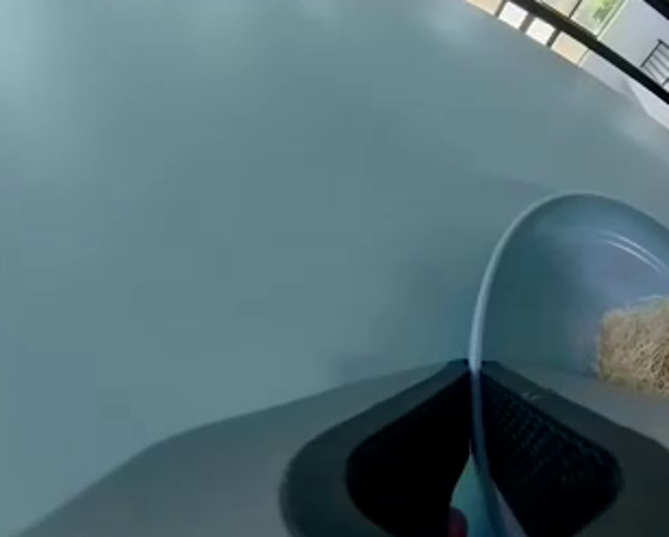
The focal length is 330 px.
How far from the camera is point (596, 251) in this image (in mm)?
157

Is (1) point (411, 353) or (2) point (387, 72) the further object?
(2) point (387, 72)

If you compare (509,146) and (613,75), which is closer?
(509,146)

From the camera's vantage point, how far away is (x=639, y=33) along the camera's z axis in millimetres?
2922

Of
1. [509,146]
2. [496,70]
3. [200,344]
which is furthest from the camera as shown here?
[496,70]

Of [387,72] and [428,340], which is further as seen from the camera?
[387,72]

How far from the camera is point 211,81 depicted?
0.189 meters

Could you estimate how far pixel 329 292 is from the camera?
13.7 cm

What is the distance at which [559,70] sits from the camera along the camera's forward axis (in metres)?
0.356

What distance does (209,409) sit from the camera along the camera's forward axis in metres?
0.110

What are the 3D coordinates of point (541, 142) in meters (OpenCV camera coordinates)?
(0.175, -0.109, 0.228)

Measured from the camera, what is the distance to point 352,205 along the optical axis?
0.161 meters

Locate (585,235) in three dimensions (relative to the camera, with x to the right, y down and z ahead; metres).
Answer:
(0.150, -0.015, 0.158)

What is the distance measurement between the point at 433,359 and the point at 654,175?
393 millimetres

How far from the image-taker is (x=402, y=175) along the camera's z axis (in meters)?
0.176

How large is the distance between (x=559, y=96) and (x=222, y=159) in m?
0.385

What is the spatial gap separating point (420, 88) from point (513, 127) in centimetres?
9.0

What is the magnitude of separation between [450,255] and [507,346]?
52mm

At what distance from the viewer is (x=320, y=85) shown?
8.08 inches

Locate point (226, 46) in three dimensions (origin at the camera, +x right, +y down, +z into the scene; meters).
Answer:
(-0.087, -0.148, 0.210)

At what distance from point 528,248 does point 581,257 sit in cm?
4.8

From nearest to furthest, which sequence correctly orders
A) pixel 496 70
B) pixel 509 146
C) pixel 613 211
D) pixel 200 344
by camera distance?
1. pixel 200 344
2. pixel 613 211
3. pixel 509 146
4. pixel 496 70

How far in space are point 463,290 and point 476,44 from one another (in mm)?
353
